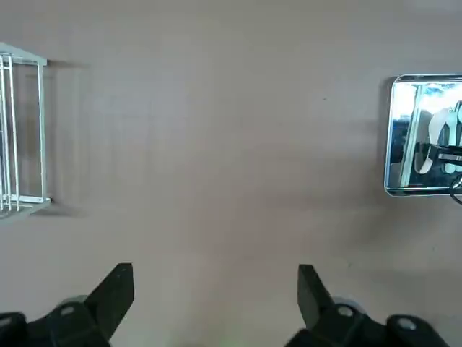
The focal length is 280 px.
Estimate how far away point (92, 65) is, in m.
0.588
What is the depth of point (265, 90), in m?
0.604
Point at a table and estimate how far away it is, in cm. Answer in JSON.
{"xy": [217, 181], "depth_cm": 63.6}
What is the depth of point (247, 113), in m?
0.611
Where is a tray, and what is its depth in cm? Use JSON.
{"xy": [402, 170], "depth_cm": 63.0}
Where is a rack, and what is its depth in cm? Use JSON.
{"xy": [22, 138], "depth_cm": 60.9}
